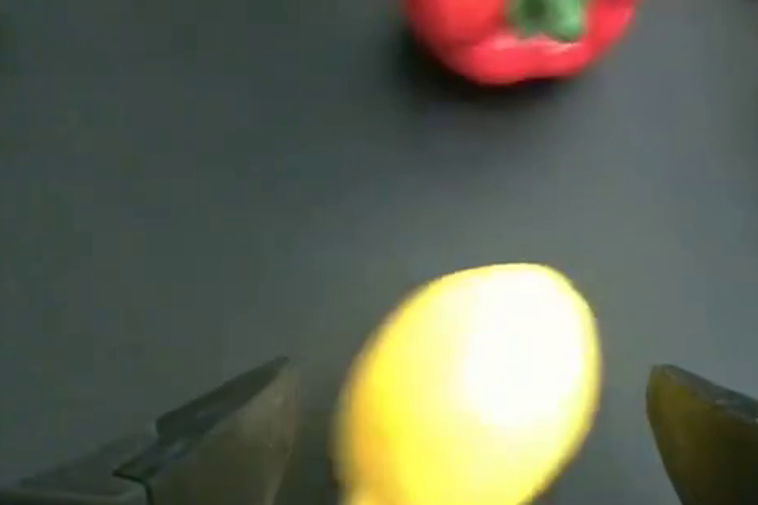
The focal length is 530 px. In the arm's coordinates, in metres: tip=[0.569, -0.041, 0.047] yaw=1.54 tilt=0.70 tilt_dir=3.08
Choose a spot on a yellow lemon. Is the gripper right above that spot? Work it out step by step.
Yellow lemon: pixel (468, 400)
Going straight down, the gripper lands at: (483, 380)
Gap right in the picture ≈ -0.003 m
Gap up in the picture ≈ -0.005 m
Picture right, in the arm's axes = (cos(yaw), sin(yaw)) = (cos(1.54), sin(1.54)) = (0.031, 1.000)
Picture up, in the arm's axes = (-sin(yaw), cos(yaw)) = (-1.000, 0.031)
Move = gap right * picture right + gap up * picture up = -0.003 * (0.031, 1.000) + (-0.005) * (-1.000, 0.031) = (0.005, -0.003) m
New position = tip + move = (0.569, -0.041) + (0.005, -0.003) = (0.574, -0.044) m
Distance to move = sqrt(0.005^2 + (-0.003)^2) = 0.006 m
Lined up (within 0.02 m)? 0.006 < 0.02, so yes
